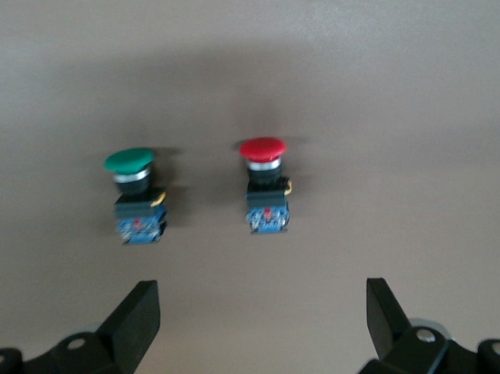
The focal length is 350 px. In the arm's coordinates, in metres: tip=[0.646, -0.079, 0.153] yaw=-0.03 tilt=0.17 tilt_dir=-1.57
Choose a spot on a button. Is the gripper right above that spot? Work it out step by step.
Button: pixel (264, 176)
Where the gripper would land: (270, 180)
Gap right in the image ≈ -0.005 m
Gap up in the image ≈ 0.004 m
Image right, in the arm's axes = (cos(yaw), sin(yaw)) = (cos(-0.03), sin(-0.03)) = (1.000, -0.030)
Image up, in the arm's axes = (-sin(yaw), cos(yaw)) = (0.030, 1.000)
Move = gap right * image right + gap up * image up = -0.005 * (1.000, -0.030) + 0.004 * (0.030, 1.000) = (-0.005, 0.004) m
Target = tip + move = (0.646, -0.079) + (-0.005, 0.004) = (0.641, -0.075) m
Distance to move = sqrt((-0.005)^2 + 0.004^2) = 0.006 m
Lined up (within 0.02 m)? 0.006 < 0.02, so yes
